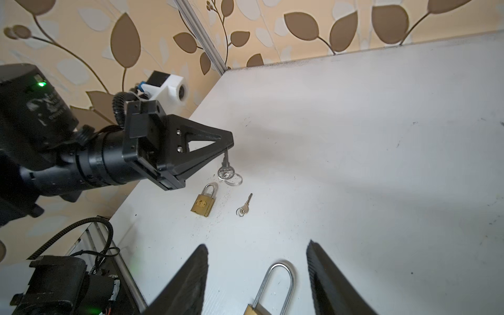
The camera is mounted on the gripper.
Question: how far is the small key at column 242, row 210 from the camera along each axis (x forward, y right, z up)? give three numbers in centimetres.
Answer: (36.1, -3.2, -11.1)

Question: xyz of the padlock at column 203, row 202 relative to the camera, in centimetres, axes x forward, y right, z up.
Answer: (39.7, -12.2, -10.5)

